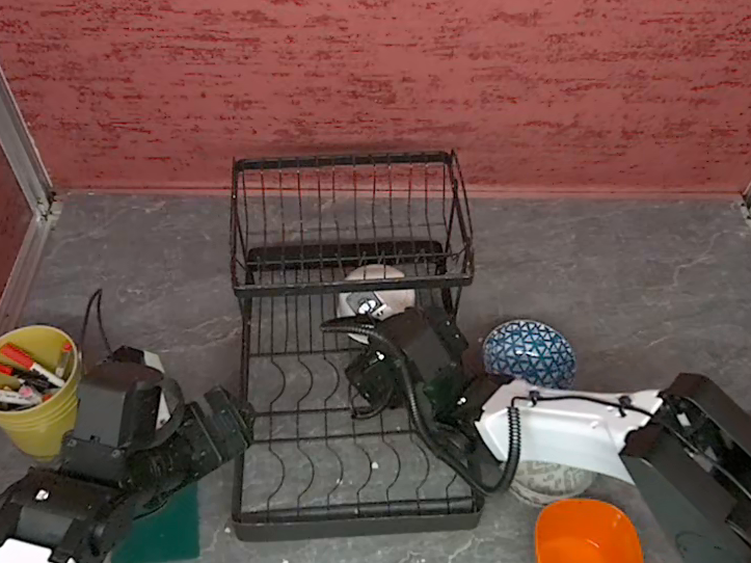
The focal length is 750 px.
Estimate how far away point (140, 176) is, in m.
1.244
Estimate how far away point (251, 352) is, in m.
1.017
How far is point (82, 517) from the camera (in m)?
0.536
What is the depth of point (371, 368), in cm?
85.8
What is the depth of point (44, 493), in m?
0.549
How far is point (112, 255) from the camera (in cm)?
116.2
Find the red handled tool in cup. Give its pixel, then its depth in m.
(28, 373), 0.890 m
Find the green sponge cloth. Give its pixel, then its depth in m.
(167, 532), 0.878 m
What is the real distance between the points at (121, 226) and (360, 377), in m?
0.539
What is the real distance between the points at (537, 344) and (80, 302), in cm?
65.3
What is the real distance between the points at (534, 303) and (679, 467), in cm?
60.5
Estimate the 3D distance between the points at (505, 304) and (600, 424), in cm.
53.4
